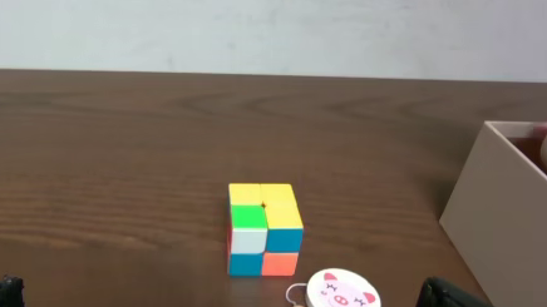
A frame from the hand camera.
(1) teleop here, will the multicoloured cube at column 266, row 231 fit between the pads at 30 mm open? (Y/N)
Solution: N
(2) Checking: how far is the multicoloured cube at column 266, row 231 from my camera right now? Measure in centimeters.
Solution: Measured from the camera, the multicoloured cube at column 266, row 231 is 27.9 cm away.
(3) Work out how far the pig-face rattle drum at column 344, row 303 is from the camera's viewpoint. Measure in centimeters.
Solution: Looking through the camera, the pig-face rattle drum at column 344, row 303 is about 27.5 cm away.
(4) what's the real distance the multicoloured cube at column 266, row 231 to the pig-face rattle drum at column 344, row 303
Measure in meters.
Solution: The 3D distance between the multicoloured cube at column 266, row 231 and the pig-face rattle drum at column 344, row 303 comes to 0.072 m.
